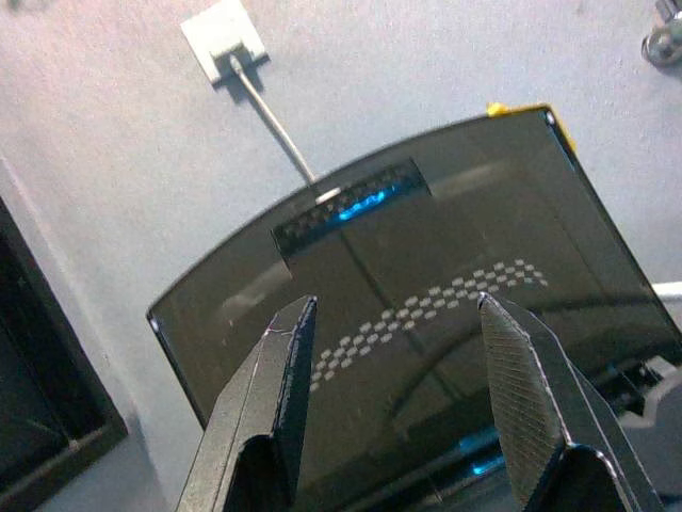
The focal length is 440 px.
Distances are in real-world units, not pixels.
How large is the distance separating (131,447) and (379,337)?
0.34 metres

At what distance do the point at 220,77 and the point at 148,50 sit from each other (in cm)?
9.6

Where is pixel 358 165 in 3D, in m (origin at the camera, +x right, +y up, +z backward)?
(0.014, 0.076, -0.379)

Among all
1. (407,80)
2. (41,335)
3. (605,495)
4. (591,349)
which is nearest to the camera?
(605,495)

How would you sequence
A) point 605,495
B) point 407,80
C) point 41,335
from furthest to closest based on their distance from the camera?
point 407,80 > point 41,335 > point 605,495

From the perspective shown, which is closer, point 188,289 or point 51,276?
point 188,289

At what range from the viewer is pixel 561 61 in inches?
21.46

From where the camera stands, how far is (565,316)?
38.7 cm

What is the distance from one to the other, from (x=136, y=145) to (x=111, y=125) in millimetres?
41

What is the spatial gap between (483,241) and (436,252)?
0.04 metres

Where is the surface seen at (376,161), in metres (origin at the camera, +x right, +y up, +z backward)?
(0.030, 0.080, -0.378)

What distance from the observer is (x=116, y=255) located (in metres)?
0.53

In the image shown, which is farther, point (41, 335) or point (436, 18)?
point (436, 18)

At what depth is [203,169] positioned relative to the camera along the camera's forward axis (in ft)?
1.74

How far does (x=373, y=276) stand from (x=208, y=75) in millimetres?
339

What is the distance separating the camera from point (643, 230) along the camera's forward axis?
552 mm

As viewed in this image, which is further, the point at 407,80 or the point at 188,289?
the point at 407,80

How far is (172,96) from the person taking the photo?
53.1 cm

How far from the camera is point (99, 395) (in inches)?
19.11

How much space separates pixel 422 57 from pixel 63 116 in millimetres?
453

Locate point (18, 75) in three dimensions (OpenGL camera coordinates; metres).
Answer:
(-0.400, 0.219, -0.533)

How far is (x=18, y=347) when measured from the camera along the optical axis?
452mm

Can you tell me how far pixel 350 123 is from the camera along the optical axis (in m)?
0.53
